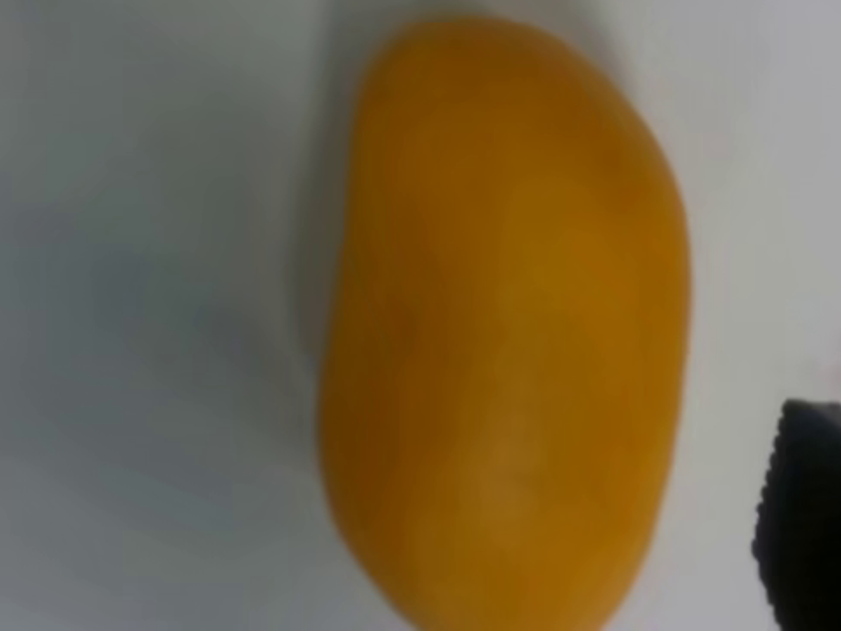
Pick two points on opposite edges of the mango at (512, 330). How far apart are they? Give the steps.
True span ≈ 6.0 cm
Edges: (334, 309), (684, 352)
Span in pixels = √((684 - 334)² + (352 - 309)²) = 353 px
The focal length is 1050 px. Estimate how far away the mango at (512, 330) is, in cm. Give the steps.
Depth = focal length × true span / span in pixels = 1050 × 6.0 / 353 = 17.8 cm
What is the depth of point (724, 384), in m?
0.225
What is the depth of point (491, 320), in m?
0.164
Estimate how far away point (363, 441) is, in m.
0.178
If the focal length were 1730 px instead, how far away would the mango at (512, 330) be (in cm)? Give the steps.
Depth = focal length × true span / span in pixels = 1730 × 6.0 / 353 = 29.4 cm
